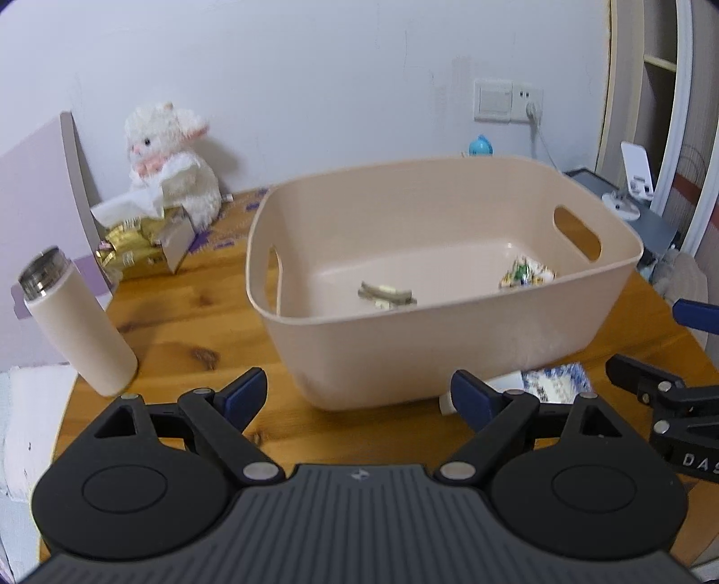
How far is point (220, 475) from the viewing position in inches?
2.17

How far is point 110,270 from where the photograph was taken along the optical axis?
15.73 inches

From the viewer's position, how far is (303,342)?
0.582 ft

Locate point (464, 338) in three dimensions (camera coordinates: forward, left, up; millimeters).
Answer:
(189, -62, -28)

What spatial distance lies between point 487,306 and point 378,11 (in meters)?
0.545

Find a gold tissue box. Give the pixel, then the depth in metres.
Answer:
[135, 254], 0.391 metres

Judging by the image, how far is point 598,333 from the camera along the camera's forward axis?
27.4 centimetres

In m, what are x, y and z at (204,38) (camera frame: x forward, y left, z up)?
(0.394, 0.260, 0.421)

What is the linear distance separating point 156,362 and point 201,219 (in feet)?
0.878

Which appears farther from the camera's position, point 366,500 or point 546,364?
point 546,364

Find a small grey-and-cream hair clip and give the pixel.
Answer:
(385, 294)

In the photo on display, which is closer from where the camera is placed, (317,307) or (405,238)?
(317,307)

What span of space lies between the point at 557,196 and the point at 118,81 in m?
0.703

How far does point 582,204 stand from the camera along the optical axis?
26.3cm

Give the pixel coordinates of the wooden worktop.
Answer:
[188,333]

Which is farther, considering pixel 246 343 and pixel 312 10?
pixel 312 10

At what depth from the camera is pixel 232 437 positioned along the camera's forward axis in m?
0.071

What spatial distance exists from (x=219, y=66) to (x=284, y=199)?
1.173 feet

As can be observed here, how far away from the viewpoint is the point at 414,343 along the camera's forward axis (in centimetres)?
18.5

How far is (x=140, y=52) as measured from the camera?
0.371 metres

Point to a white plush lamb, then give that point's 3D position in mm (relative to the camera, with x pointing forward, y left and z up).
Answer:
[170, 166], at (420, 283, 185)
